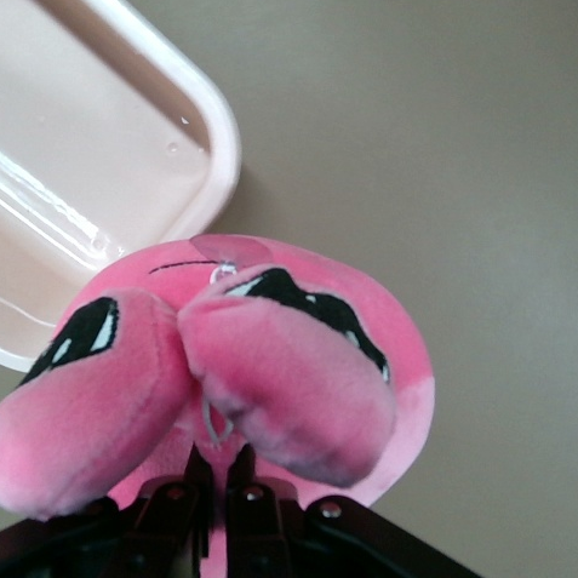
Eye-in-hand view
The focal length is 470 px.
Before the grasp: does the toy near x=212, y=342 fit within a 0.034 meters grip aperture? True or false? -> false
